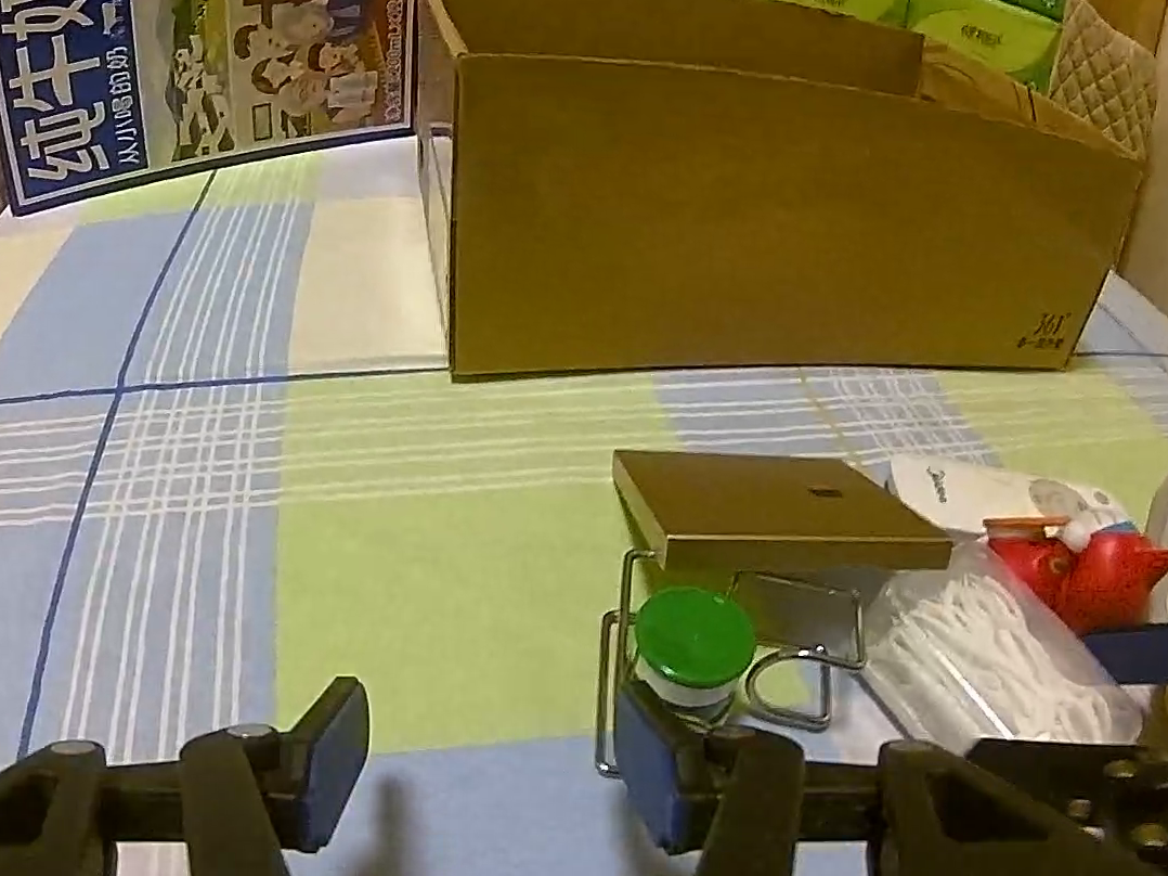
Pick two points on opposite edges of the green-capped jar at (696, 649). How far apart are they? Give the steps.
Real size ≈ 3.0 cm
Opposite edges: (633, 618), (745, 674)
Size in the image = √((745 - 633)² + (674 - 618)²) = 125 px
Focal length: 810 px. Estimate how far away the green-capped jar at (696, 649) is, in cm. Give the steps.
Distance from the camera = focal length × real size / size in the image = 810 × 3.0 / 125 = 19.4 cm
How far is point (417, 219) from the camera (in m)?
0.42
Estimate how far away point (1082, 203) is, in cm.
27.9
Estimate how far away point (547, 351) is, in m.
0.31
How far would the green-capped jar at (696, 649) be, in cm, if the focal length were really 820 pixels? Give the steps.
Distance from the camera = focal length × real size / size in the image = 820 × 3.0 / 125 = 19.7 cm
